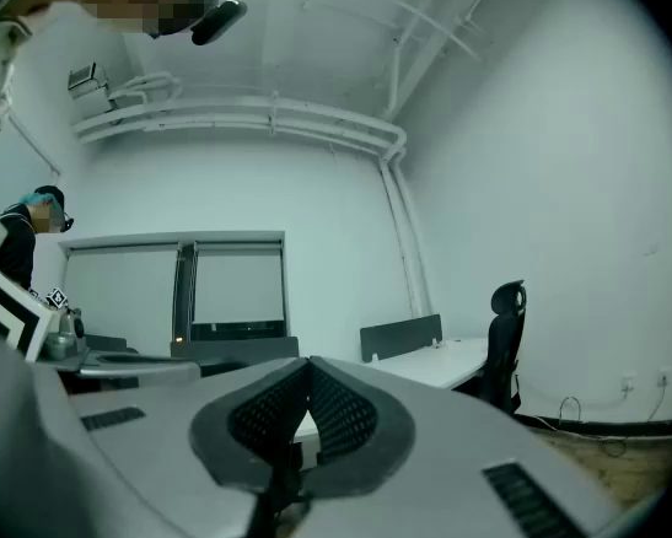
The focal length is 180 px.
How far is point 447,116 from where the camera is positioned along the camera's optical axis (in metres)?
1.442

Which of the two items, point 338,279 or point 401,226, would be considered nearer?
point 338,279

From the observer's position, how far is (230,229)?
119.2 centimetres

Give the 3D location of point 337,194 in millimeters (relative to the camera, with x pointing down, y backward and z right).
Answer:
(-675, -1630, 20)

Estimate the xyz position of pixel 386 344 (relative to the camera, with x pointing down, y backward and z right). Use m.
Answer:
(0.541, -1.287, 0.370)

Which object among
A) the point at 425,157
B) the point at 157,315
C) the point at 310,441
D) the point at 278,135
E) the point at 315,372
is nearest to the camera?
the point at 315,372

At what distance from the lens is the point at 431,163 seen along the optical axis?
170.7 centimetres

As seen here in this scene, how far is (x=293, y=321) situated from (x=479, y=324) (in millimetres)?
1481

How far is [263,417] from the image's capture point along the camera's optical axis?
58 millimetres

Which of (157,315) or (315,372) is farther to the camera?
(157,315)

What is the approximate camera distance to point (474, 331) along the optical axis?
4.458 ft

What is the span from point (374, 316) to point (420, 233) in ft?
3.229

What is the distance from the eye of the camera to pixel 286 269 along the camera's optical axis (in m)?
1.279

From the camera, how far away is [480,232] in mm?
1341

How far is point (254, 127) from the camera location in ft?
4.257

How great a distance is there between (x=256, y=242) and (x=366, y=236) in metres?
0.937

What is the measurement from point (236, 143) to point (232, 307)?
1.508 meters

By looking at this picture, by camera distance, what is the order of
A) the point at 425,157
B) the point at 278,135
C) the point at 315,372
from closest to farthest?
the point at 315,372 → the point at 278,135 → the point at 425,157

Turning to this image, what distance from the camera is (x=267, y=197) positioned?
1369 mm

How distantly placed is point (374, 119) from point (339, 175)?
0.638 metres

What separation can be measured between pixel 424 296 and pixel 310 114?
6.679ft

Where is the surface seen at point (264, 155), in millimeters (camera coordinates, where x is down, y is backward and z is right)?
(-1052, -1470, -631)
